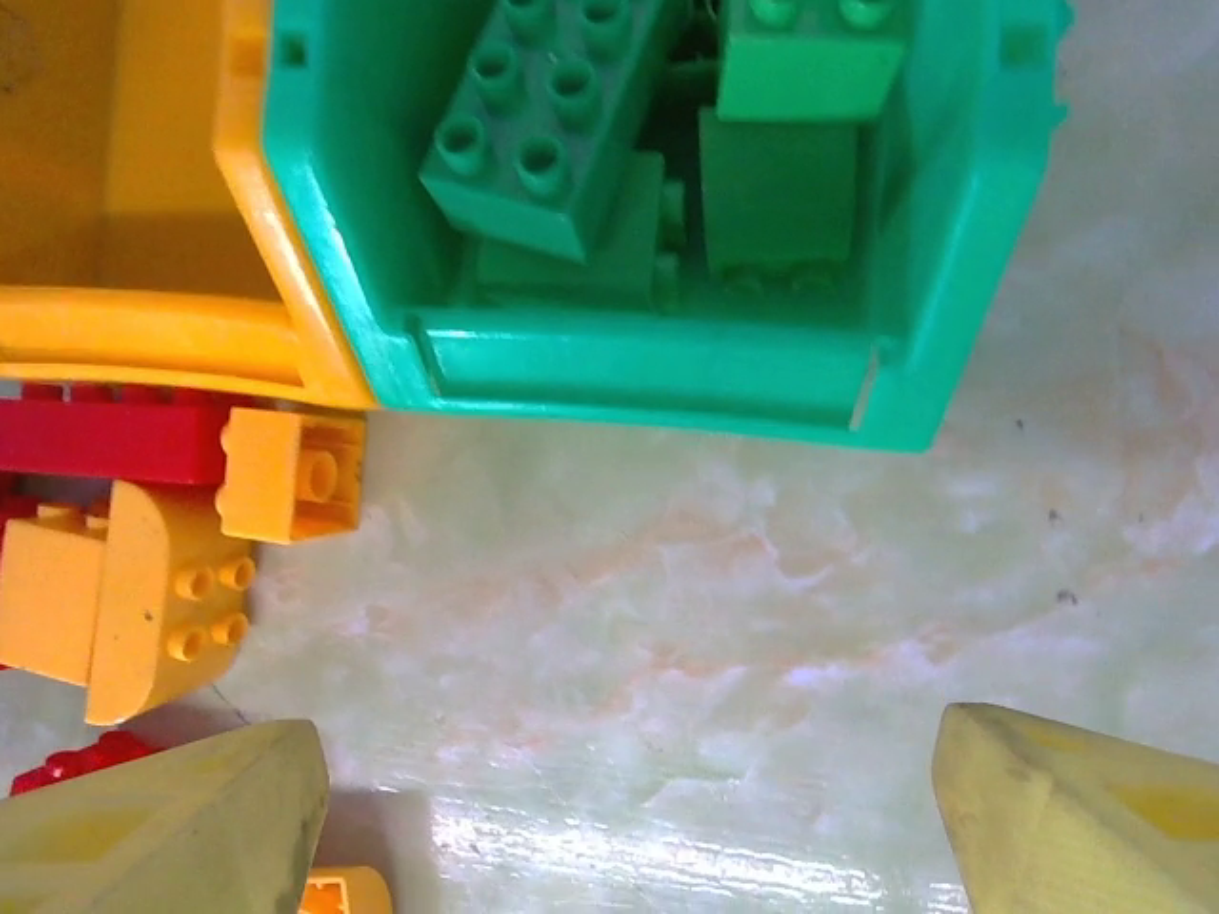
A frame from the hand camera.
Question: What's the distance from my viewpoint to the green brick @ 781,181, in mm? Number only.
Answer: 154

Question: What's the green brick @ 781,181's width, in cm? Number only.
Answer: 3.1

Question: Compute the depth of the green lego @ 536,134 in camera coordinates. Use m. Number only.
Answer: 0.134

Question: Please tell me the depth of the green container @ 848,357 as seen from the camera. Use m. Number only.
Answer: 0.139

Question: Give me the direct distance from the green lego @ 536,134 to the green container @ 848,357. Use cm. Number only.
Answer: 7.0

